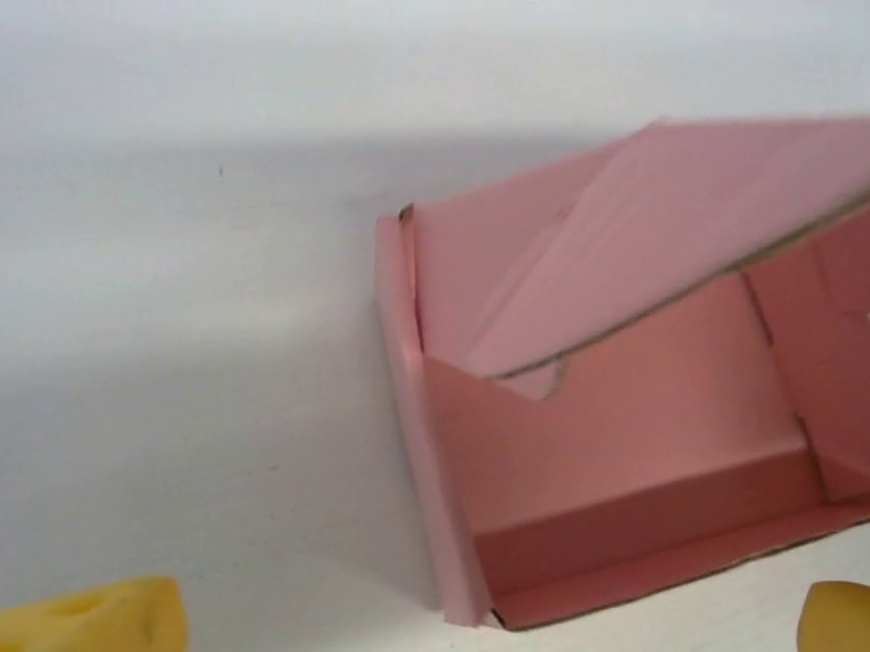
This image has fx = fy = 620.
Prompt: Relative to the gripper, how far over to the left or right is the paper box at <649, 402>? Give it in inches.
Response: 2.1 to the right

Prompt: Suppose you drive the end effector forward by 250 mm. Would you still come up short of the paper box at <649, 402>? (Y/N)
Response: N

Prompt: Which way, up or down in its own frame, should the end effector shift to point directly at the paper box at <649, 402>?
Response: down

